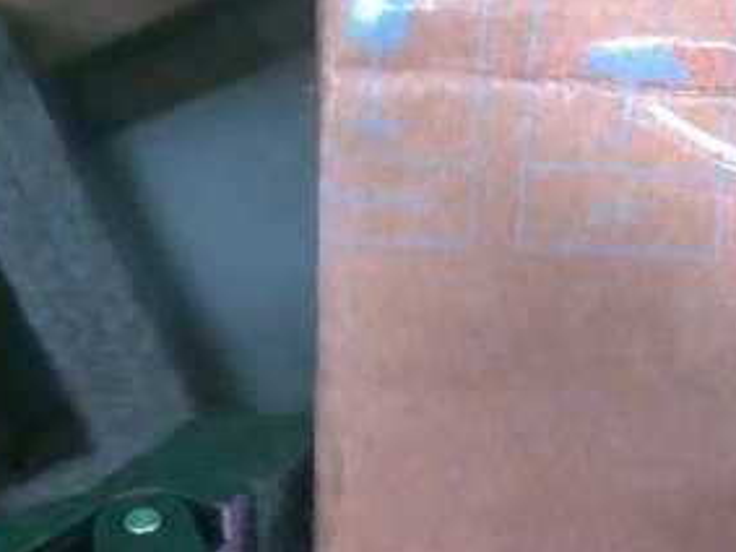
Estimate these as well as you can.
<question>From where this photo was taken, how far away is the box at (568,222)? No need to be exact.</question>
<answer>119 mm.</answer>
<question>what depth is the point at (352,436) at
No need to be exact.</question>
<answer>121 mm.</answer>
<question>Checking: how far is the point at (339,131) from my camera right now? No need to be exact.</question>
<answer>118 mm.</answer>
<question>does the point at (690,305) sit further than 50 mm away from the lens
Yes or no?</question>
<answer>Yes.</answer>
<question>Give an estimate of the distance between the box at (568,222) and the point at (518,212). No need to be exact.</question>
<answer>5 mm.</answer>
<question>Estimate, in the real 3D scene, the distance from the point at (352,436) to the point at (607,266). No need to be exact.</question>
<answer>32 mm.</answer>
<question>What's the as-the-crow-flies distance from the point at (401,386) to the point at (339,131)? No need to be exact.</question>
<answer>27 mm.</answer>
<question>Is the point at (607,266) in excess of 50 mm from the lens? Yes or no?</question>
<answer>Yes.</answer>
